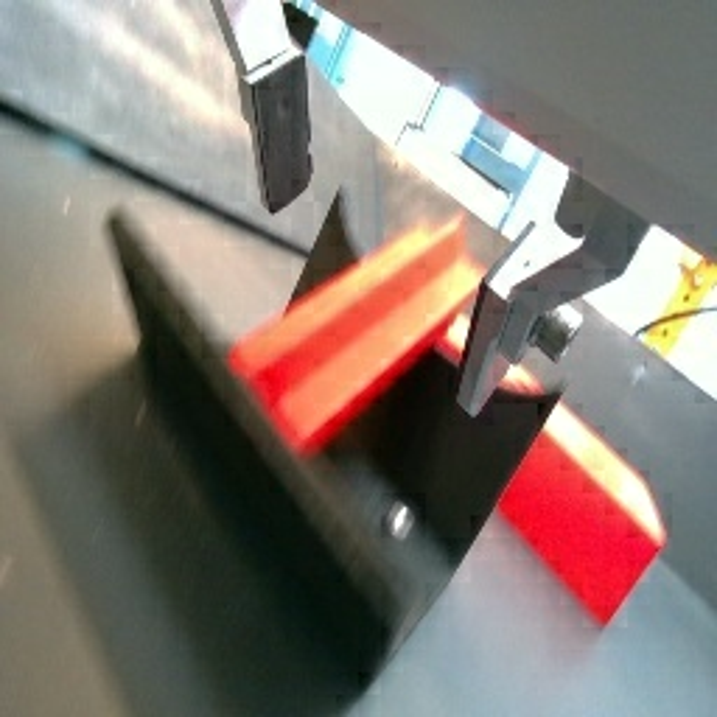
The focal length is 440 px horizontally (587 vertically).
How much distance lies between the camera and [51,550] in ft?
0.296

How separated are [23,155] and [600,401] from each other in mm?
576

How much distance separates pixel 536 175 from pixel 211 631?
2.494 meters

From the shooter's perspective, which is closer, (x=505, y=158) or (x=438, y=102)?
(x=505, y=158)

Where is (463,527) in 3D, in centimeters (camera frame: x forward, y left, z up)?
(17.4, -4.5, -5.1)

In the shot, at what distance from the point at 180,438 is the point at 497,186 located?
7.636 feet

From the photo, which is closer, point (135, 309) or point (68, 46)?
point (135, 309)

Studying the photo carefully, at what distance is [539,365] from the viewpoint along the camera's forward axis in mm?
564

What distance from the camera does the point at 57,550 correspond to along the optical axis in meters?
0.091

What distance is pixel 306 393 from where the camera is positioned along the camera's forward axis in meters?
0.128

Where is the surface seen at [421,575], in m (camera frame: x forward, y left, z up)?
(0.154, -0.025, -0.058)

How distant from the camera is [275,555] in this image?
127 millimetres

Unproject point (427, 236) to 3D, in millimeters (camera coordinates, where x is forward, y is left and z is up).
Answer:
(180, -32, 38)

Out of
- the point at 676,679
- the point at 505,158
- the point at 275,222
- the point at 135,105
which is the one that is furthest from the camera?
the point at 505,158

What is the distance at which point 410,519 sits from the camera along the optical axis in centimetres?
16.2

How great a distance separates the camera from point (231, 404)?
10.5cm

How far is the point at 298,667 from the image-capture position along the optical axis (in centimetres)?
10.6

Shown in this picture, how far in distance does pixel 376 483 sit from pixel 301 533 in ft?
0.269

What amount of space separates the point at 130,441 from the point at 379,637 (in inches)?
3.21

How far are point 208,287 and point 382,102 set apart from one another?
2516 millimetres

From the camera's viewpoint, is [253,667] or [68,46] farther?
[68,46]

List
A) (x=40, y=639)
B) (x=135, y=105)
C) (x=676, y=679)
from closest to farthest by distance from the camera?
(x=40, y=639) → (x=676, y=679) → (x=135, y=105)

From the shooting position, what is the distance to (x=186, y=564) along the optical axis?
10.8 cm
